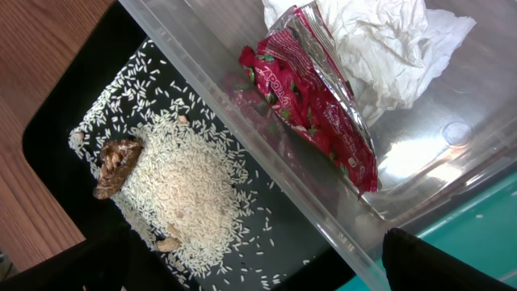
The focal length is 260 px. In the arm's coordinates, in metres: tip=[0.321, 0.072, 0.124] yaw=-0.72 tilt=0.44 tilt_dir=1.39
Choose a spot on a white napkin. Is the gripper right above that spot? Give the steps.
White napkin: pixel (397, 37)
Where the gripper would land: (294, 175)
Offset right in the picture: about 0.066 m
Offset up in the picture: about 0.096 m
Picture right, in the arm's axes = (cos(yaw), sin(yaw)) = (cos(-0.72), sin(-0.72)) = (0.752, -0.659)
Picture up, in the arm's axes = (-sin(yaw), cos(yaw)) = (0.659, 0.752)
Move = offset right * picture right + offset up * picture up = 0.066 * (0.752, -0.659) + 0.096 * (0.659, 0.752) = (0.113, 0.029) m
Goal = tip + move = (0.321, 0.072) + (0.113, 0.029) = (0.434, 0.101) m
Distance to move = sqrt(0.113^2 + 0.029^2) = 0.117 m
Lined up (within 0.02 m)? 0.117 >= 0.02, so no
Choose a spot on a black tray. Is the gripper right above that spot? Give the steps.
Black tray: pixel (117, 36)
Where the gripper would land: (294, 175)
Offset right in the picture: about -0.152 m
Offset up in the picture: about 0.118 m
Picture right, in the arm's axes = (cos(yaw), sin(yaw)) = (cos(-0.72), sin(-0.72)) = (0.752, -0.659)
Picture up, in the arm's axes = (-sin(yaw), cos(yaw)) = (0.659, 0.752)
Move = offset right * picture right + offset up * picture up = -0.152 * (0.752, -0.659) + 0.118 * (0.659, 0.752) = (-0.037, 0.189) m
Goal = tip + move = (0.321, 0.072) + (-0.037, 0.189) = (0.284, 0.261) m
Distance to move = sqrt((-0.037)^2 + 0.189^2) = 0.193 m
Lined up (within 0.02 m)? 0.193 >= 0.02, so no
